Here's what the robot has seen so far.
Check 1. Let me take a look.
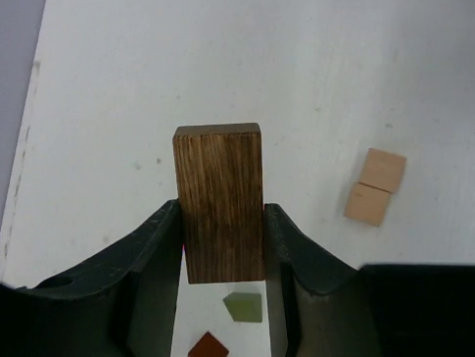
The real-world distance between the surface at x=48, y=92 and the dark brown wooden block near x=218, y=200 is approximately forty-one centimetres.
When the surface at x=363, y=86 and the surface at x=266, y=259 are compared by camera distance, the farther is the surface at x=363, y=86.
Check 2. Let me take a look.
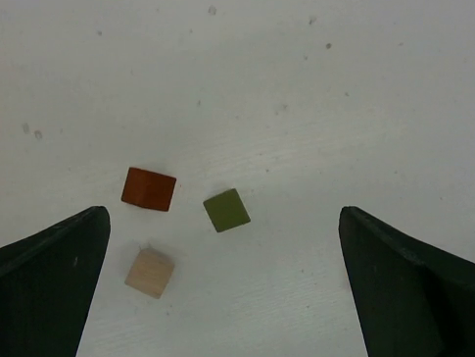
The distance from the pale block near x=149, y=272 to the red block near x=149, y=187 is six centimetres.
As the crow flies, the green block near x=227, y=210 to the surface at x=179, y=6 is eighteen centimetres.
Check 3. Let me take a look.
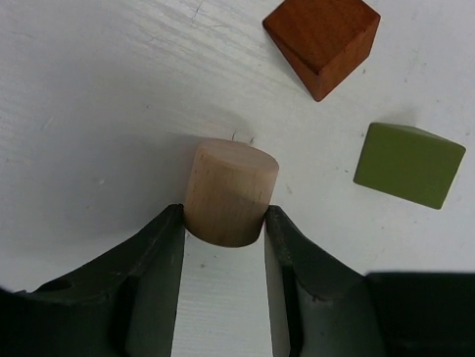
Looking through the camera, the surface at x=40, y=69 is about eleven centimetres away.
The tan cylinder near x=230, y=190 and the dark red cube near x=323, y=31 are six centimetres apart.
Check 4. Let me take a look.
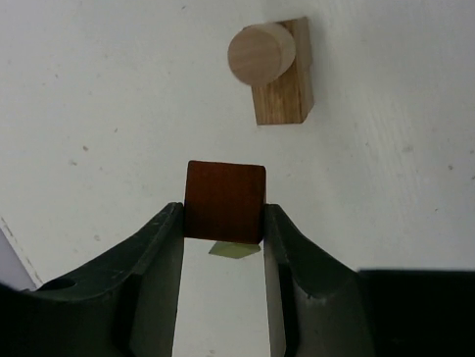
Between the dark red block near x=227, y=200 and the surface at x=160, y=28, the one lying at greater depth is the surface at x=160, y=28.
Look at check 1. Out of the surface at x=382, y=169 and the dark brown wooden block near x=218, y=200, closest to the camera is the dark brown wooden block near x=218, y=200.
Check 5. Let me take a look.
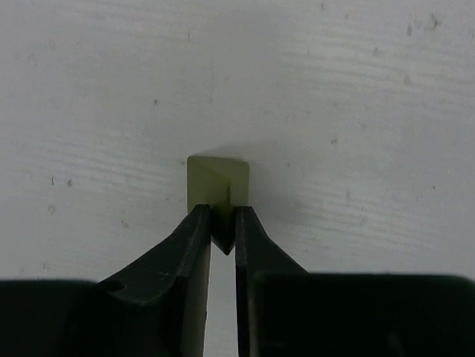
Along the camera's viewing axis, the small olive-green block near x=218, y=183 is fifteen centimetres out.
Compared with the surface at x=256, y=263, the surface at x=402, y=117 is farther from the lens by six centimetres.
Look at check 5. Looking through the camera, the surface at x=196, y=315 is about ten centimetres away.
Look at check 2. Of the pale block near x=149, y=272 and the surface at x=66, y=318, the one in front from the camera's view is the surface at x=66, y=318.
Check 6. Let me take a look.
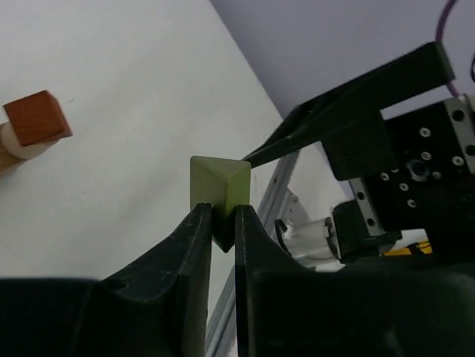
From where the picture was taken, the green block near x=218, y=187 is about sixteen centimetres away.
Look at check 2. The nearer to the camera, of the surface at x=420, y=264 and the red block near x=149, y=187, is the surface at x=420, y=264.
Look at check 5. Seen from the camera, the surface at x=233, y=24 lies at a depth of fifteen centimetres.
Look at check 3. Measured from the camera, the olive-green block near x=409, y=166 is sixteen centimetres away.
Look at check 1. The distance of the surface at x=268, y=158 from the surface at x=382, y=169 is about eleven centimetres.
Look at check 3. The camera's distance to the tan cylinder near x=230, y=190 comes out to twelve centimetres.
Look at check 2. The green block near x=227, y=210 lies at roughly thirty-one centimetres from the camera.
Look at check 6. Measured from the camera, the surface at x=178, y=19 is sixty centimetres away.
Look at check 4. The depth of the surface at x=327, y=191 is twenty-nine centimetres.
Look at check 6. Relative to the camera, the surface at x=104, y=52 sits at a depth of forty-five centimetres.
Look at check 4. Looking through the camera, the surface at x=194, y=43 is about twenty-eight centimetres away.
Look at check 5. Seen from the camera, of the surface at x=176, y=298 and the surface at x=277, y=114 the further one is the surface at x=277, y=114.
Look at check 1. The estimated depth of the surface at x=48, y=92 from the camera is forty-six centimetres.
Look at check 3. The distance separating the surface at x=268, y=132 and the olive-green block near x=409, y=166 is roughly six centimetres.
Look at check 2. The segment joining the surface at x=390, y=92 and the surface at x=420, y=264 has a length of twenty-nine centimetres.
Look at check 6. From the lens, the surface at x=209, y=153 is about fifty-five centimetres away.
